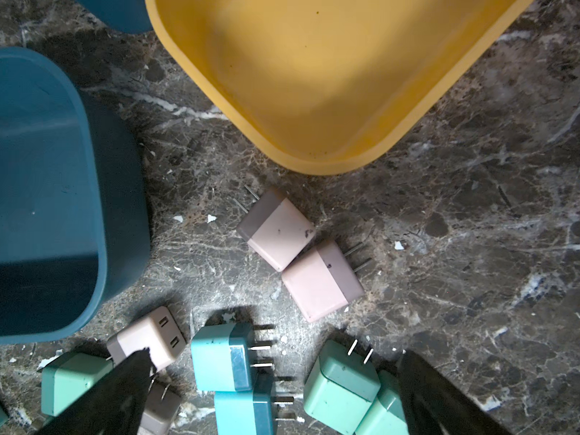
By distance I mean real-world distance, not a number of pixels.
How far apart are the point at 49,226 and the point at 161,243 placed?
10.4 cm

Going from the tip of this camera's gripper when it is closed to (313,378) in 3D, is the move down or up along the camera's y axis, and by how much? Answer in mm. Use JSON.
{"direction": "down", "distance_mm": 61}

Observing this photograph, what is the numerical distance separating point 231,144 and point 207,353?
0.151m

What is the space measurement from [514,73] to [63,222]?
369mm

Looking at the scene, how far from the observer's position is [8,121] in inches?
7.36

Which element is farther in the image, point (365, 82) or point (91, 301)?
point (365, 82)

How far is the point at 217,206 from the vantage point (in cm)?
19.7

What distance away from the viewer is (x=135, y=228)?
0.557 feet

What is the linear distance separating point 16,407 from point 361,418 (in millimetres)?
321

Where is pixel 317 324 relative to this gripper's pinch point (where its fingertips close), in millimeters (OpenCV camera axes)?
(28, 29, 105)

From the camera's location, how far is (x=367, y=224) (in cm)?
19.4

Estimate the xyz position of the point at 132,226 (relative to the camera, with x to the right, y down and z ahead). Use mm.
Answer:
(-114, 6, 167)

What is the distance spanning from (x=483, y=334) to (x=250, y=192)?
0.668 ft

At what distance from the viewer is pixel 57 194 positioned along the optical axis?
0.648ft

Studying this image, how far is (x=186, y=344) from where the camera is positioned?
0.202m

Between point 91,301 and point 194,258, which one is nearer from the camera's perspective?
point 91,301

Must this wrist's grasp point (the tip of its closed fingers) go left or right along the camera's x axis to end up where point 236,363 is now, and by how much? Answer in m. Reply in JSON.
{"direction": "left", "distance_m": 0.033}

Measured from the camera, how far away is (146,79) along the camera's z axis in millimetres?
193

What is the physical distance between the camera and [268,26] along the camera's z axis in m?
0.186

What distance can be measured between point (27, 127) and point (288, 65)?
0.747ft

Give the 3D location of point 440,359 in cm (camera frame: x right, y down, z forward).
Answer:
(11.5, 10.2, 19.6)

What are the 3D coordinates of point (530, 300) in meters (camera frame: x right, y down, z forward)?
(0.174, 0.057, 0.192)

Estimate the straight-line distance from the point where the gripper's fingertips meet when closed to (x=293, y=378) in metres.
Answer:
0.130

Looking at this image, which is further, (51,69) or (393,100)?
(393,100)

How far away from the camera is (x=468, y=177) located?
0.622ft
